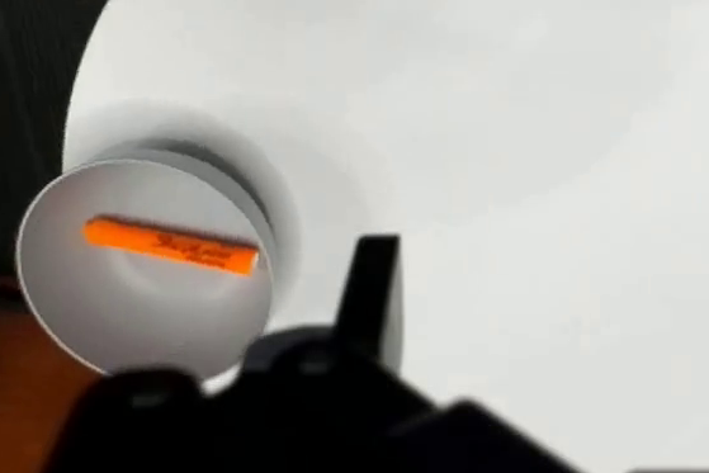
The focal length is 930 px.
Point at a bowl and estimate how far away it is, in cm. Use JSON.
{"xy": [138, 321], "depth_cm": 67.8}
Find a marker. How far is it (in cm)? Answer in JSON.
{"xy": [170, 244], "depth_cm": 65.9}
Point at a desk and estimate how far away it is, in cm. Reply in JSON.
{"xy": [543, 24], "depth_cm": 59.8}
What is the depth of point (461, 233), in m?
0.659
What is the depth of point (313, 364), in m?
0.114
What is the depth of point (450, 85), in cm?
61.7
